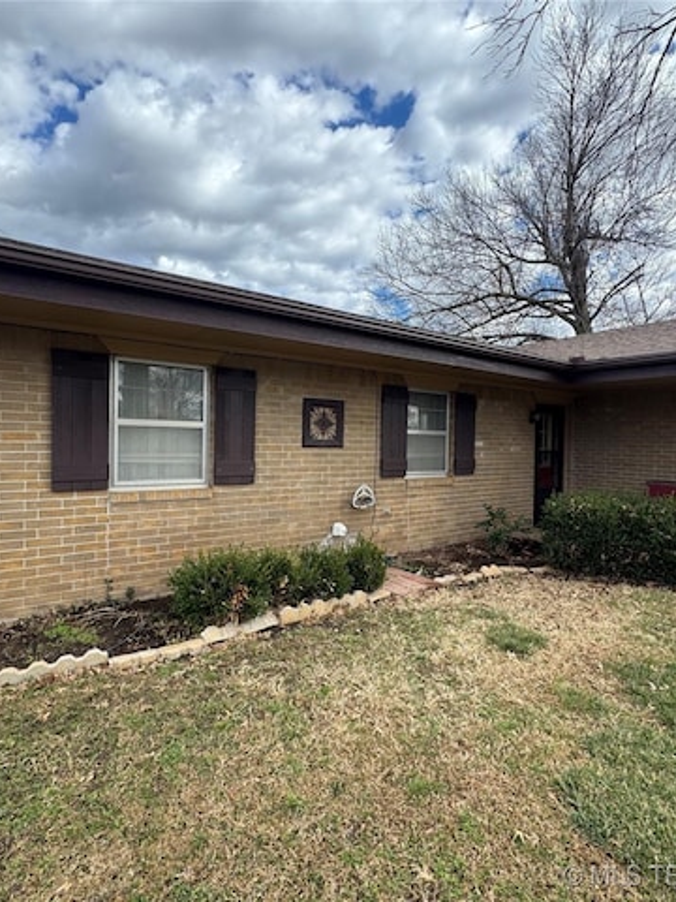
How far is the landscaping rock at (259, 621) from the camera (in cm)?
427.3
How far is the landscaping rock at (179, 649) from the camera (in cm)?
374.8
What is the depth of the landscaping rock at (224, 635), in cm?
402.0
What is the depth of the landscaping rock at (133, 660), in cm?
357.0
